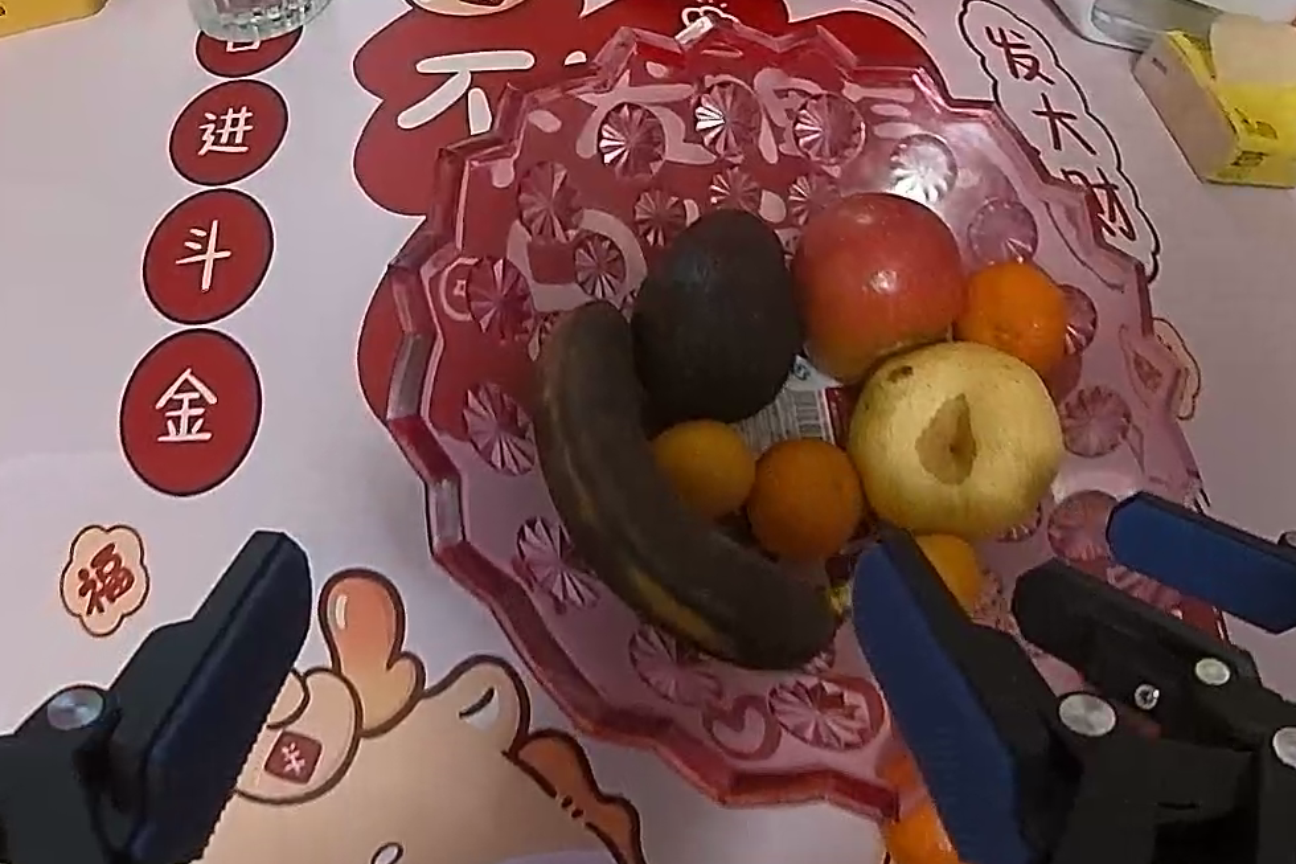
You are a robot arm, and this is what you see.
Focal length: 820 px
Which is the narrower of the two in the real world, the red apple at <881, 278> or the small orange at <808, 494>? Answer in JSON.
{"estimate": "small orange"}
Express, in the camera's frame, the shift needed to bring the small orange at <808, 494> to the location of the dark avocado at <720, 332>: left/right, up/down, forward/back. Measure in centimetres. Count right and up and forward as positive. Answer in JSON.
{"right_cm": -2.7, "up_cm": 5.0, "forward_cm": 1.0}
Does the dark avocado at <720, 332> come in narrower than 10 cm? Answer in JSON.
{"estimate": true}
For the red apple at <881, 278> to end up horizontally centred in the image, which way sideways does it need to move? Answer in JSON.
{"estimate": "left"}
Which is it in the photo: is the red apple at <881, 278> up or down from the small orange at <808, 494>? Answer in JSON.
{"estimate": "up"}
